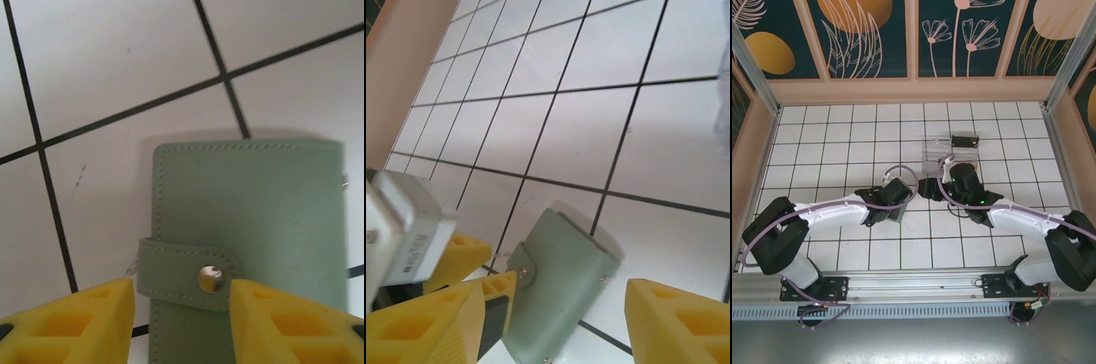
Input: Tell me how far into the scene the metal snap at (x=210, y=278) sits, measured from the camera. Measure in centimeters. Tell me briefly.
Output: I'd estimate 10.9 cm.
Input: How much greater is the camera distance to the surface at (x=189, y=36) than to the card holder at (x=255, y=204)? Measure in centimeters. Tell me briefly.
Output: Looks like 3.1 cm.
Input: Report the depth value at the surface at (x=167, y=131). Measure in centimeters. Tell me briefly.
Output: Around 14.3 cm.
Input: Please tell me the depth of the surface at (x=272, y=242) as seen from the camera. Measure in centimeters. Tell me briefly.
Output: The surface at (x=272, y=242) sits about 11.2 cm away.
